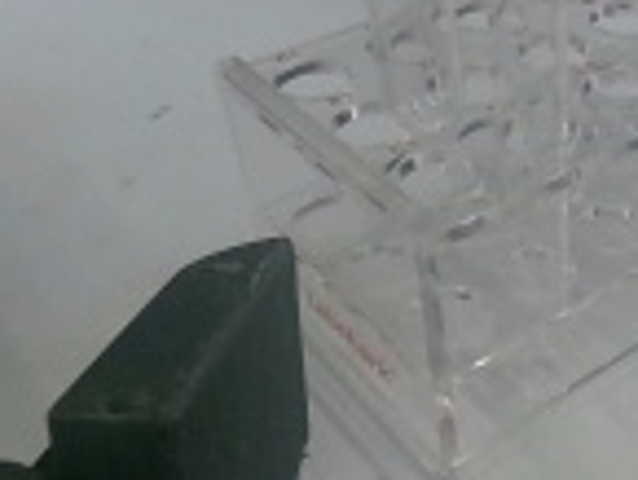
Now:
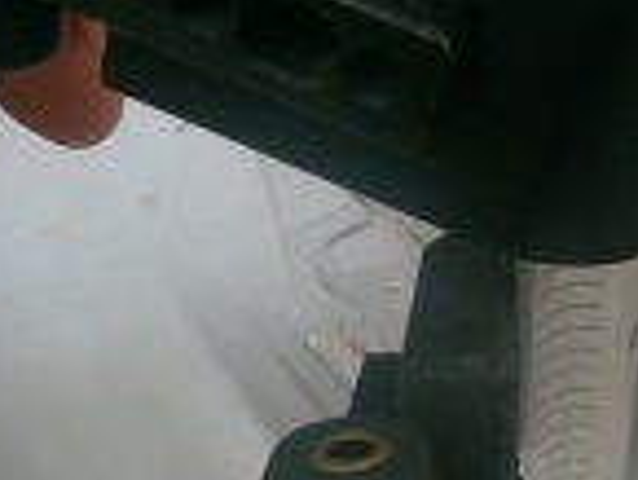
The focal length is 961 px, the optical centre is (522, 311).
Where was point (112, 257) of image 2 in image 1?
[92, 233]
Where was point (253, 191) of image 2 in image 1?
[225, 173]
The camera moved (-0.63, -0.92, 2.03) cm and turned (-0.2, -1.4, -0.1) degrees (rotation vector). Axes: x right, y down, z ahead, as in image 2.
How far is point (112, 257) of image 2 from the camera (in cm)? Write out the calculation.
Same point in image 1: (92, 233)
Lens distortion: small
Without the rotation = (92, 233) rotated by (0.2, 1.4, 0.1) degrees = (120, 230)
Parallax in y = 230 − 257 = -27 px
Pixels from centre = 230 − 311 = -81 px
Depth = (focal length × move down − pixels from centre × move ahead) / parallax = (961 × (-0.92) − (-81) × 2.03) / (-27) = (-884.12 − (-164.43)) / (-27) = -719.69 / (-27) = 26.7 cm
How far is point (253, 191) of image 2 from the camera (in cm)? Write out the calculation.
Same point in image 1: (225, 173)
Lens distortion: small
Without the rotation = (225, 173) rotated by (0.2, 1.4, 0.1) degrees = (251, 170)
Parallax in y = 170 − 191 = -21 px
Pixels from centre = 170 − 311 = -141 px
Depth = (focal length × move down − pixels from centre × move ahead) / parallax = (961 × (-0.92) − (-141) × 2.03) / (-21) = (-884.12 − (-286.23)) / (-21) = -597.89 / (-21) = 28.5 cm
